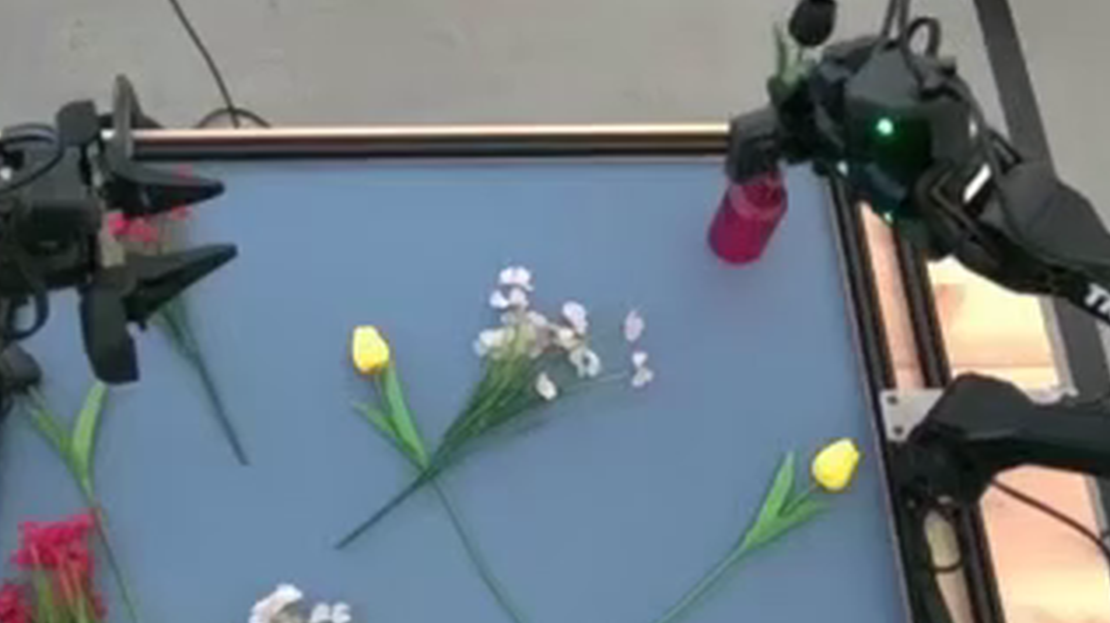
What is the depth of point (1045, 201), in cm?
73.0
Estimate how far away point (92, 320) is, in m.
0.660
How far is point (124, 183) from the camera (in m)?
0.726
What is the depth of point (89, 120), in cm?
72.6
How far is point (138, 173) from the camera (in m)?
0.727
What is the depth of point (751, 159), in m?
0.850
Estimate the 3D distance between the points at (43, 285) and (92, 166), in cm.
9.3
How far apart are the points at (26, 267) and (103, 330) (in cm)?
7.5
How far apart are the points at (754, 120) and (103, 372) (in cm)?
50.5
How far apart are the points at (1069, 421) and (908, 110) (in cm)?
31.1
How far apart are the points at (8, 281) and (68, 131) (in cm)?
10.8
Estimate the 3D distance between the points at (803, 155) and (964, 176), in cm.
15.5
